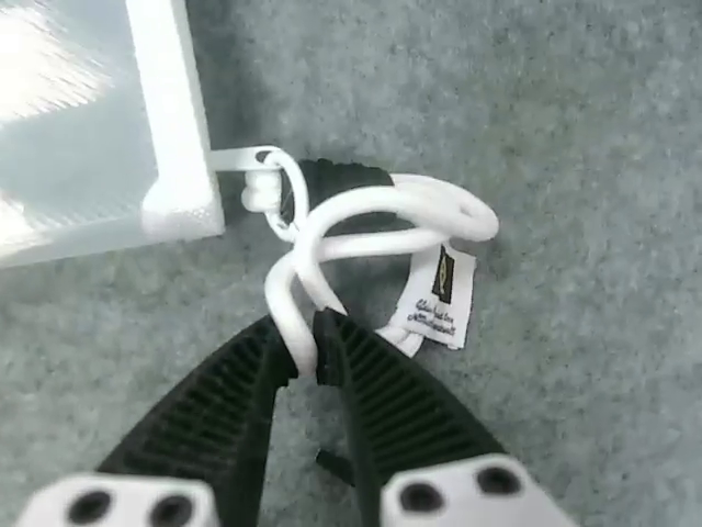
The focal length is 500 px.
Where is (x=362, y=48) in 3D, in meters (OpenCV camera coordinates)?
(0.005, -0.060, 0.143)

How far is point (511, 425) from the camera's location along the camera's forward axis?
14.4cm

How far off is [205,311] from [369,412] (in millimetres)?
58

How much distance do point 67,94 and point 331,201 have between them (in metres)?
0.076

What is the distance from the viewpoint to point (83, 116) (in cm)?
13.0

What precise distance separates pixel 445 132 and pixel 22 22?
0.384 ft

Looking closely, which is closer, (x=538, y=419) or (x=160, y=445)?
(x=160, y=445)

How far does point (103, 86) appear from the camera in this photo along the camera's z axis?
0.131 m

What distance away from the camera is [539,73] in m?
0.150

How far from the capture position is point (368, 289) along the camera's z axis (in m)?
0.140

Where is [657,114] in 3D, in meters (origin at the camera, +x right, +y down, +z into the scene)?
(0.098, -0.044, 0.156)

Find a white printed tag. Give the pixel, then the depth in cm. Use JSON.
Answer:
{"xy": [441, 298], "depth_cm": 14.0}

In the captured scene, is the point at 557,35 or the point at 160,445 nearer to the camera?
the point at 160,445

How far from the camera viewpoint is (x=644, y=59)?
0.511 ft

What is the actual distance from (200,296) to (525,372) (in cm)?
9.5

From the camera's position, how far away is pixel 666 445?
0.496 ft

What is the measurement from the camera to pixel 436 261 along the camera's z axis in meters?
0.139
